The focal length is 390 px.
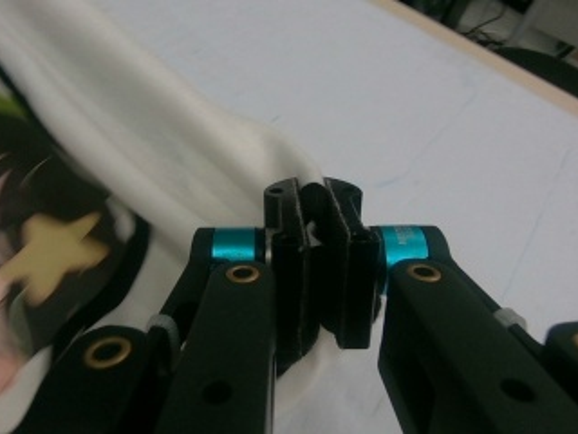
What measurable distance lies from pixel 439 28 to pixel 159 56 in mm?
248

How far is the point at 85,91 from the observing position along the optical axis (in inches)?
6.75

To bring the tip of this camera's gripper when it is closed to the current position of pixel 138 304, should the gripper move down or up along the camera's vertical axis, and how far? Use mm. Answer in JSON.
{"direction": "down", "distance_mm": 26}

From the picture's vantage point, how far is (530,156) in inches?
10.18

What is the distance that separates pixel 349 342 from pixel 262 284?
0.030 meters

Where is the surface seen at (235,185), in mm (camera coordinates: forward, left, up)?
(163, 22, 13)

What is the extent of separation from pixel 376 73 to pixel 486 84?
91mm

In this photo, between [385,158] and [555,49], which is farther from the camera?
[555,49]

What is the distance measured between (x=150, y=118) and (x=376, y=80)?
0.170 metres

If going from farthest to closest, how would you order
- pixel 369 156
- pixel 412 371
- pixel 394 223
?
pixel 369 156, pixel 394 223, pixel 412 371

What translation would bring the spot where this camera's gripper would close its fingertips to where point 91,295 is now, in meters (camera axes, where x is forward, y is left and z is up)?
(0.027, 0.075, -0.022)

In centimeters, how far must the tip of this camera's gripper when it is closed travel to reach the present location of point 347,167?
11.1

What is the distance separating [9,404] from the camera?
0.115 meters

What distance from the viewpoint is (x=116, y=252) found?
15.2 cm

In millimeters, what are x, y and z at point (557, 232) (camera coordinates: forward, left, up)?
(220, -146, -8)

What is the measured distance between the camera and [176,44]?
251 millimetres

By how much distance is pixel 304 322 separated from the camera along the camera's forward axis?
8.7 centimetres

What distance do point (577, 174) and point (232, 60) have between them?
232mm

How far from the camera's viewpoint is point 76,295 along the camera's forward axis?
138 mm

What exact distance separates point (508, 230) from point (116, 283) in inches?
7.62

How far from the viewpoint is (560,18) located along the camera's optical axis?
1.381 metres

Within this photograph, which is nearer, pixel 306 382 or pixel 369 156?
pixel 306 382

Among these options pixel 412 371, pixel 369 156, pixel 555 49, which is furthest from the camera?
pixel 555 49

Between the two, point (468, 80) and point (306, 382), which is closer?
point (306, 382)

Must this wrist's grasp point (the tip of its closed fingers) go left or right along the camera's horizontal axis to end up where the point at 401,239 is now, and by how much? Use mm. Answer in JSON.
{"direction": "right", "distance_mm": 21}

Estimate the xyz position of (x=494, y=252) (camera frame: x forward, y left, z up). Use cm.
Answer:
(20.0, -10.2, -1.8)

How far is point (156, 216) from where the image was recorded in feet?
0.515
